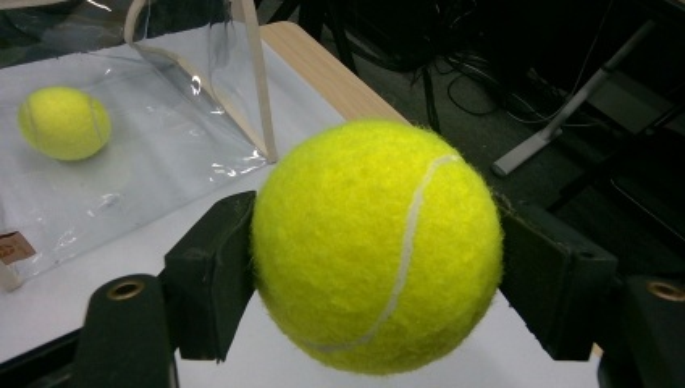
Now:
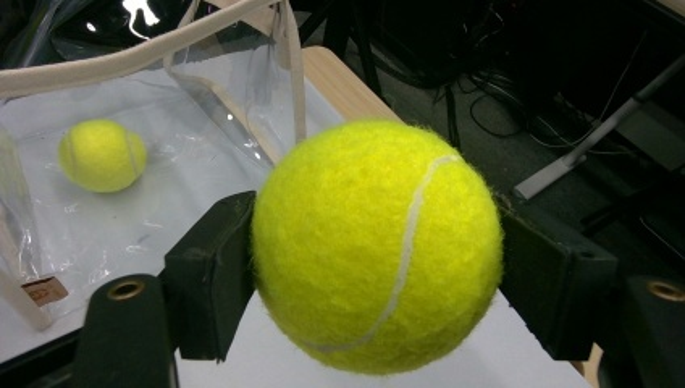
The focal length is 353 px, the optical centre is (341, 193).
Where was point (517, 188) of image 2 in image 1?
[497, 163]
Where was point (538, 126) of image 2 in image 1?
[515, 104]
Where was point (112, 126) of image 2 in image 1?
[72, 92]
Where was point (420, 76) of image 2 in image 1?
[397, 60]
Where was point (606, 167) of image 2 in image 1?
[581, 139]
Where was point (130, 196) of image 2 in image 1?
[97, 164]
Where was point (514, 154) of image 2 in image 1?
[492, 131]
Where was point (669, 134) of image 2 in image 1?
[637, 102]
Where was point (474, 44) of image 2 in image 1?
[448, 25]
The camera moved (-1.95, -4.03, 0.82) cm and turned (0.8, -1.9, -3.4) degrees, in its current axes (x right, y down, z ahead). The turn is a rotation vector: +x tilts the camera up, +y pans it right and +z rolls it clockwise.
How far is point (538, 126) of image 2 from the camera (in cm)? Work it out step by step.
In image 1: (515, 104)
Lens distortion: small
Corrected for the turn = (515, 104) rotated by (-0.8, 1.9, 3.4) degrees = (534, 119)
Disparity in y = 119 - 126 = -7 px, too small to triangulate
Depth ~ 161.9 cm
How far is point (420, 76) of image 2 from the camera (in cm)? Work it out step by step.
In image 1: (397, 60)
Lens distortion: small
Corrected for the turn = (397, 60) rotated by (-0.8, 1.9, 3.4) degrees = (416, 69)
Disparity in y = 69 - 76 = -7 px, too small to triangulate
Depth ~ 163.6 cm
